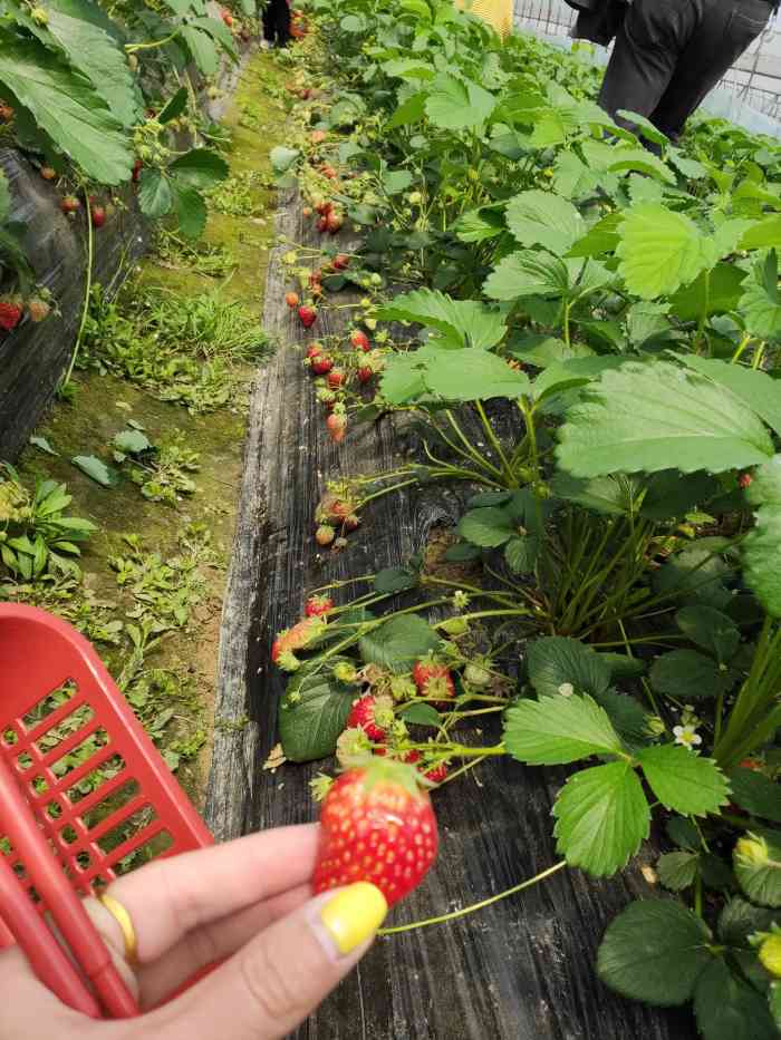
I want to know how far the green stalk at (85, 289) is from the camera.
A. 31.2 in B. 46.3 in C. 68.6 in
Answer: B
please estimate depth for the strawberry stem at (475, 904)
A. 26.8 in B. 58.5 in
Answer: A
